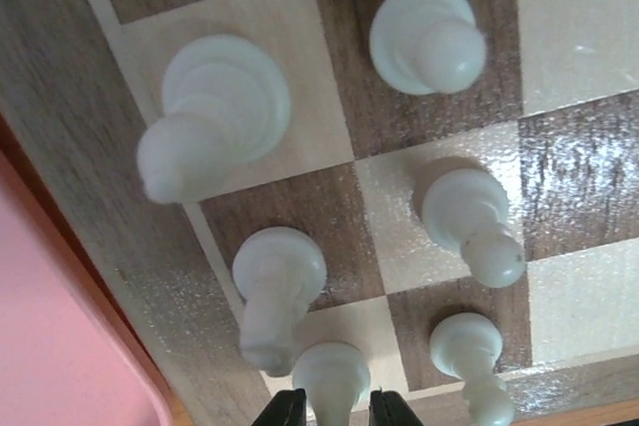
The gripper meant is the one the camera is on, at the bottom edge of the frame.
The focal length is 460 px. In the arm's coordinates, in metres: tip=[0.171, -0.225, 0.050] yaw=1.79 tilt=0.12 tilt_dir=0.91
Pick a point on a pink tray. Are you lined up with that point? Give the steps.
Pink tray: pixel (66, 415)
Spot straight below the gripper: (339, 418)
Offset right in the picture ≈ -0.083 m
Offset up in the picture ≈ -0.038 m
Picture right, in the arm's axes = (cos(yaw), sin(yaw)) = (cos(1.79), sin(1.79)) = (-0.217, 0.976)
Picture up, in the arm's axes = (-sin(yaw), cos(yaw)) = (-0.976, -0.217)
Move = offset right * picture right + offset up * picture up = -0.083 * (-0.217, 0.976) + (-0.038) * (-0.976, -0.217) = (0.055, -0.073) m
New position = tip + move = (0.171, -0.225) + (0.055, -0.073) = (0.226, -0.298) m
Distance to move = sqrt(0.055^2 + (-0.073)^2) = 0.091 m
Lined up (within 0.02 m)? 0.091 >= 0.02, so no
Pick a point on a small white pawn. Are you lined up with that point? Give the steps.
Small white pawn: pixel (465, 341)
Spot straight below the gripper: (339, 418)
Offset right in the picture ≈ 0.026 m
Offset up in the picture ≈ 0.013 m
Picture right, in the arm's axes = (cos(yaw), sin(yaw)) = (cos(1.79), sin(1.79)) = (-0.217, 0.976)
Picture up, in the arm's axes = (-sin(yaw), cos(yaw)) = (-0.976, -0.217)
Move = offset right * picture right + offset up * picture up = 0.026 * (-0.217, 0.976) + 0.013 * (-0.976, -0.217) = (-0.018, 0.023) m
New position = tip + move = (0.171, -0.225) + (-0.018, 0.023) = (0.153, -0.202) m
Distance to move = sqrt((-0.018)^2 + 0.023^2) = 0.029 m
Lined up (within 0.02 m)? 0.029 >= 0.02, so no
